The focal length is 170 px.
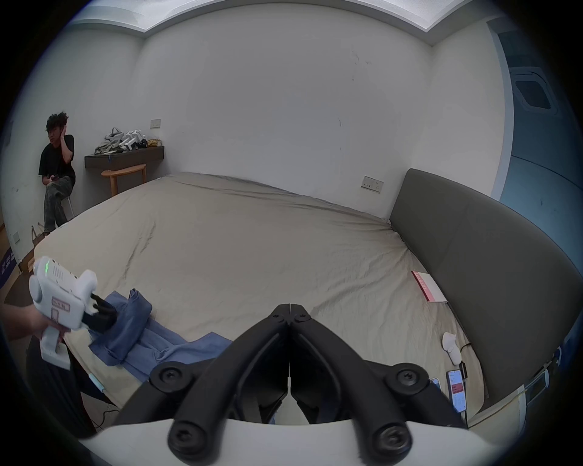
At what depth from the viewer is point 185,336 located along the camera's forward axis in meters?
0.293

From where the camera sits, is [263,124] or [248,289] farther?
[263,124]

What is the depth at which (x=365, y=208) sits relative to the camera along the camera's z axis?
1.374m

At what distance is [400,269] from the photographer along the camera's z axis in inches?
28.18

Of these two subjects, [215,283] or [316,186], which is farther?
[316,186]

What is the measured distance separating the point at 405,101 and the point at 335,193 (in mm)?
1010

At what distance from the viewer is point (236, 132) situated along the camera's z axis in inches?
47.64

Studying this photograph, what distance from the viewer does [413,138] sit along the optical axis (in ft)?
3.365

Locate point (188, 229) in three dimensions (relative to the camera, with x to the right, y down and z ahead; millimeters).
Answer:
(-434, -15, 643)

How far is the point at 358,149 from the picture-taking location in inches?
45.90

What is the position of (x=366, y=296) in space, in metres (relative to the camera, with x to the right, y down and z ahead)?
(0.261, 0.218, 0.534)

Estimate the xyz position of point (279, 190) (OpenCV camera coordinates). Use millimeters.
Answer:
(-94, -339, 1347)

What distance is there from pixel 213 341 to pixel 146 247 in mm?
439

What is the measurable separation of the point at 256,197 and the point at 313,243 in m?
0.565

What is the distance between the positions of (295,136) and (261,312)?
1.230 metres

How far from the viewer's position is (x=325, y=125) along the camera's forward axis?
1.120 m

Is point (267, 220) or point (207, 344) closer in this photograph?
point (207, 344)

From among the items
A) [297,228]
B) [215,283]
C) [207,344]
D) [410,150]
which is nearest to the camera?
[207,344]

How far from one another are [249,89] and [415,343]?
1.779 meters

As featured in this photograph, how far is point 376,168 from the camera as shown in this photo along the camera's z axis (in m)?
1.207

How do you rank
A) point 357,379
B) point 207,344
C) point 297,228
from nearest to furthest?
point 357,379 → point 207,344 → point 297,228

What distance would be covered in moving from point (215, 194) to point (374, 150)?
47.89 inches

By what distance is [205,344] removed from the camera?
292 millimetres
